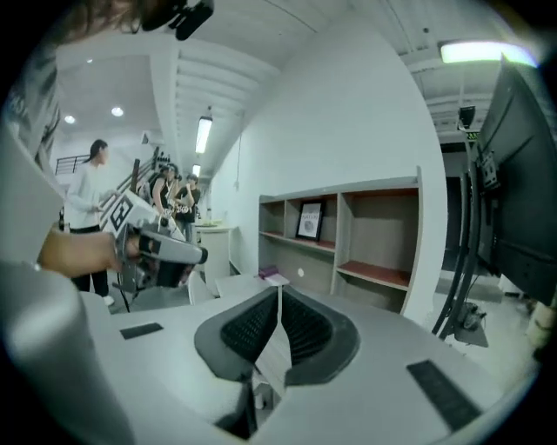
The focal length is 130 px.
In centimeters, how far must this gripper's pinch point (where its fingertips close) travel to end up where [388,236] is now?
49.7

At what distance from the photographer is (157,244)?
144 mm

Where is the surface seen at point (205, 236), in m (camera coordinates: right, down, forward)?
(-0.732, 0.141, 1.209)

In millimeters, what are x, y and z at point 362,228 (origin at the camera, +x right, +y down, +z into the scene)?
(336, 22, 481)

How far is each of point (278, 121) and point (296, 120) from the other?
25.1 centimetres

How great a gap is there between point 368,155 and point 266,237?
2.642ft

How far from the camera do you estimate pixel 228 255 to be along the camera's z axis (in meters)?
1.357

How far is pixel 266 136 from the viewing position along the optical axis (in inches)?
44.03

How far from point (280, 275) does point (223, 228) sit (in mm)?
731

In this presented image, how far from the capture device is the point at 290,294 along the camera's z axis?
9.3cm

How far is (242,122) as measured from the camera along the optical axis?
68.13 inches

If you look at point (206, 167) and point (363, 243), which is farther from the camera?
point (206, 167)

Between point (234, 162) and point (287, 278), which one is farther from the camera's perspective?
point (234, 162)

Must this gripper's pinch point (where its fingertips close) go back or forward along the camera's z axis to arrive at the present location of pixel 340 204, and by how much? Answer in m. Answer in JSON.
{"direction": "forward", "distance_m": 0.333}

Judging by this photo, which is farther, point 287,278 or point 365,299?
point 287,278

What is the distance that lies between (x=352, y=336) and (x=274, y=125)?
132.5cm

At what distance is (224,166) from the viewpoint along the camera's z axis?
2.475m

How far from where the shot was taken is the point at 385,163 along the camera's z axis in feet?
1.283

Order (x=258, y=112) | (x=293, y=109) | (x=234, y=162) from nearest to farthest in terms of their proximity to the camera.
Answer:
(x=293, y=109) → (x=258, y=112) → (x=234, y=162)

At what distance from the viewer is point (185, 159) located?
10.341 feet

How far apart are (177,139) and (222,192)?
1622 millimetres

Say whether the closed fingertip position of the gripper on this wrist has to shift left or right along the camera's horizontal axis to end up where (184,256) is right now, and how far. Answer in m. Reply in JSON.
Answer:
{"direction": "left", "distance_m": 0.124}

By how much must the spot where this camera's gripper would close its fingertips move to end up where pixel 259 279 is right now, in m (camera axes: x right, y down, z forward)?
(-0.134, 0.359, 0.798)

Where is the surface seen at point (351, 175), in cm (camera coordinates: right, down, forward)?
(31.2, -20.7, 51.2)

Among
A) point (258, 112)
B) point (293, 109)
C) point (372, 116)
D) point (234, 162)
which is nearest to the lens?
point (372, 116)

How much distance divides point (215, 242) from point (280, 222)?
77.1cm

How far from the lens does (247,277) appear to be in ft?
3.010
